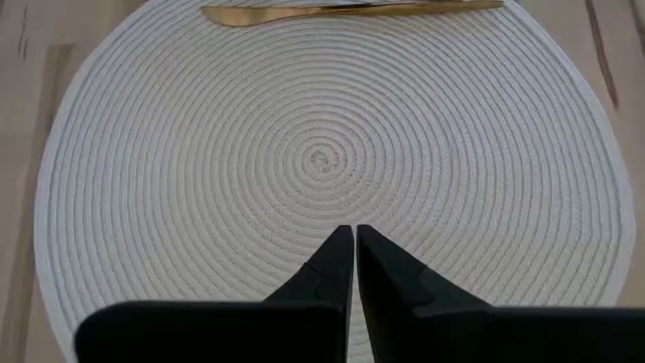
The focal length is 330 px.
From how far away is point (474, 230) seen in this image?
0.636ft

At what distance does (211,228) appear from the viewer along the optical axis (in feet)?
0.652

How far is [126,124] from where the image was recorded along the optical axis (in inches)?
8.51

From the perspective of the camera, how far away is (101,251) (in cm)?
19.7

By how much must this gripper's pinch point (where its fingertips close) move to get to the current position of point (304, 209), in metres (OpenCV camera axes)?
(-0.023, -0.005, 0.090)

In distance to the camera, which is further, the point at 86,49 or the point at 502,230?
the point at 86,49

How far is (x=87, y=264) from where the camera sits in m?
0.195

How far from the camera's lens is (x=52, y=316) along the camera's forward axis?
0.622ft

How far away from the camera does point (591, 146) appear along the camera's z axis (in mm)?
204

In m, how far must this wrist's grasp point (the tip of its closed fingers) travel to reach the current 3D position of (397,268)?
0.037

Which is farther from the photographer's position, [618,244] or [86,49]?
[86,49]

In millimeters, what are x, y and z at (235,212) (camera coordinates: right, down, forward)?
(-55, 16, 201)

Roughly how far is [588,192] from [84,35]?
1.163ft

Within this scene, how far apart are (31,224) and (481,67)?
307mm

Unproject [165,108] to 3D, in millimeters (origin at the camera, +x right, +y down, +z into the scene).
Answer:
(-107, -53, 218)

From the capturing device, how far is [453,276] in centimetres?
18.8

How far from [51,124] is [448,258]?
0.888 ft

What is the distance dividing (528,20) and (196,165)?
0.248 m

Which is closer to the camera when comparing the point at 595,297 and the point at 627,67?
the point at 595,297

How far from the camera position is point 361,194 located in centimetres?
20.1

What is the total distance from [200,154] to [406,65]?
0.150 m

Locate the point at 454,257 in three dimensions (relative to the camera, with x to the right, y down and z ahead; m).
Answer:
(0.075, 0.042, 0.190)

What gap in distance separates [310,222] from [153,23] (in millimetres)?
184

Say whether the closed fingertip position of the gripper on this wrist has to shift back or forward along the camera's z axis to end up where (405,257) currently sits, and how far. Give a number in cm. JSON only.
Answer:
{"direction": "back", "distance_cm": 2.9}

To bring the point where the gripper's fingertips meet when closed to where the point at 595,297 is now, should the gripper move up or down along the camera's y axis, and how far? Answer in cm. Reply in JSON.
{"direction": "down", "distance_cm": 4.4}
